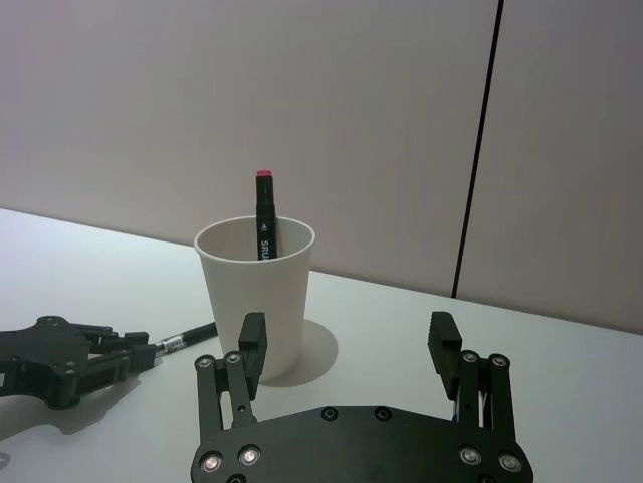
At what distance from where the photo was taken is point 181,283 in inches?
17.73

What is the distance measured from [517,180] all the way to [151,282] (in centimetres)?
40.1

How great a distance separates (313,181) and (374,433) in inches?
14.01

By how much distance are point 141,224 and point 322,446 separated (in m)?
0.538

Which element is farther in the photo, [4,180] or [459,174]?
[4,180]

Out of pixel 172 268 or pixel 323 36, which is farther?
pixel 172 268

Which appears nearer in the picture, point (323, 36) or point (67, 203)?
point (323, 36)

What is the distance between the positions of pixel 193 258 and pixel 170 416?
0.257 metres

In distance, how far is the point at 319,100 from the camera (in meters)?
0.405

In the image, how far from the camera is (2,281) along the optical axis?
450 millimetres

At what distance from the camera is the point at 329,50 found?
38.3 cm

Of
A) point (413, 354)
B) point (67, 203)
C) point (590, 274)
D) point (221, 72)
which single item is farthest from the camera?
point (67, 203)

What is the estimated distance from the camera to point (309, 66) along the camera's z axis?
39.6 cm

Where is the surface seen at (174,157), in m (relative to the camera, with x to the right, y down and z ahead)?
(-0.190, -0.107, 0.501)

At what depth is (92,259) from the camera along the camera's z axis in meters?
0.501

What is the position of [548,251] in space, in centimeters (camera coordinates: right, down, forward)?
(21.8, 0.9, 38.1)

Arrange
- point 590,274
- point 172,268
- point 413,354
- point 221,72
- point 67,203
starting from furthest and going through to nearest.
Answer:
point 67,203
point 172,268
point 221,72
point 590,274
point 413,354

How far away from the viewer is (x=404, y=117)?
1.253 feet

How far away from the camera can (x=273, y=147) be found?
0.445 meters

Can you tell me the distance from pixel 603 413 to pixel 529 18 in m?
0.310

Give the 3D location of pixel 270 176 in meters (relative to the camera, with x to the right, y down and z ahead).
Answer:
(-0.043, -0.052, 0.320)

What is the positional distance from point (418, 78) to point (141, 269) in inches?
14.92

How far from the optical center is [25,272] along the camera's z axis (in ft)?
1.543
